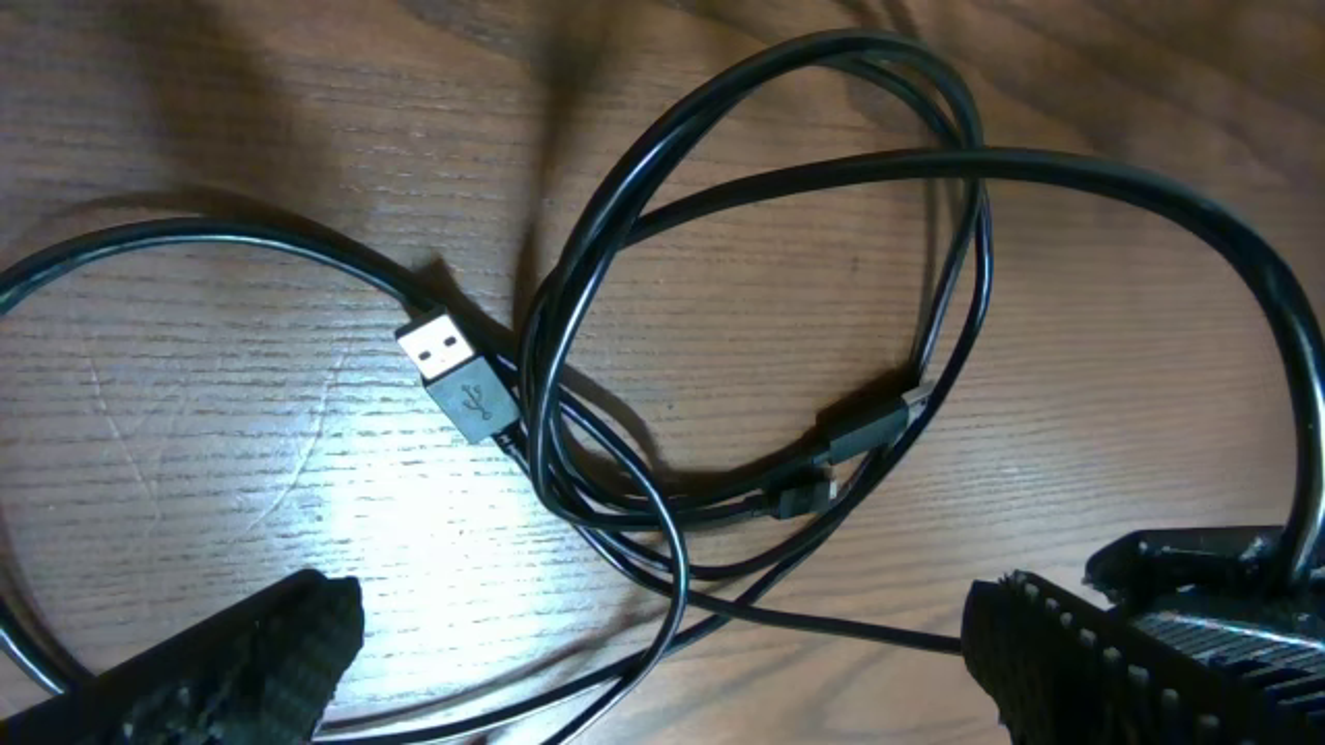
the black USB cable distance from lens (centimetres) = 21
